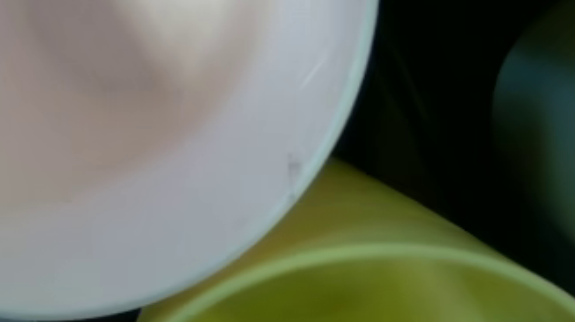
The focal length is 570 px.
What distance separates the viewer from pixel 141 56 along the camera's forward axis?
139mm

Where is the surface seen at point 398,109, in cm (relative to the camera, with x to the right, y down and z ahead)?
(2.8, -1.3, 15.6)

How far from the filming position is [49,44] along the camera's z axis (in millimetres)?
127

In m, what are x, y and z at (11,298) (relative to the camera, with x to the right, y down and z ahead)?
(-0.033, 0.017, 0.063)

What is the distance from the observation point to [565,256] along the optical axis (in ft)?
0.564

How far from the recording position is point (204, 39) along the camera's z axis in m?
0.140

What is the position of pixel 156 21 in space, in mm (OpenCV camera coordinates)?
(-32, -34, 138)

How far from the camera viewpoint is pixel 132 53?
13.8 cm

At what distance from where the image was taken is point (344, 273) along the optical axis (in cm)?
15.7

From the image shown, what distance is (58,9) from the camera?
0.428 ft

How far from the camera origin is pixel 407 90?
0.156 m

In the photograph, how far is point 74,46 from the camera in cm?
13.3
